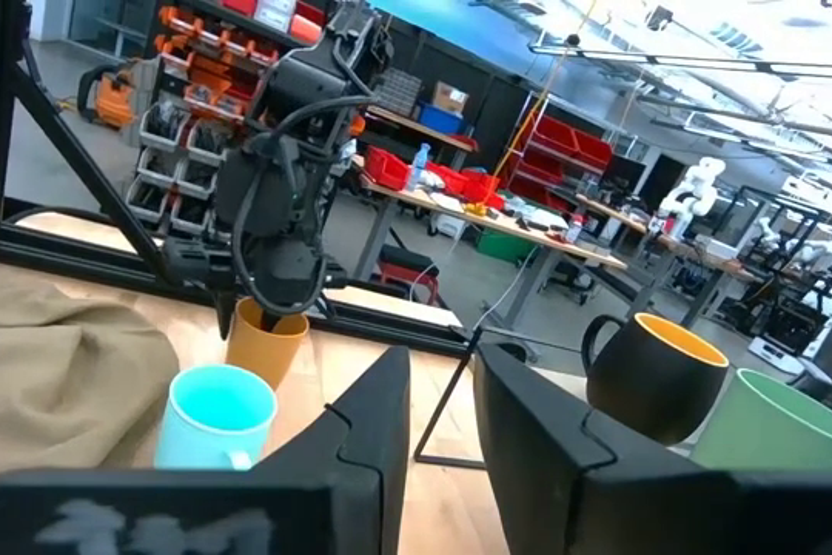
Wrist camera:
To slide the green cup located at <771, 430> toward the blue mug located at <221, 410>, which way do I push it, left or right, from the camera's view?

left

If the two vertical halves of the frame changed places, would the blue mug located at <221, 410> be found to the right of the centre line?

yes

Answer false or true: in the wrist camera view, the gripper is to the left of the green cup located at <771, 430>.

true

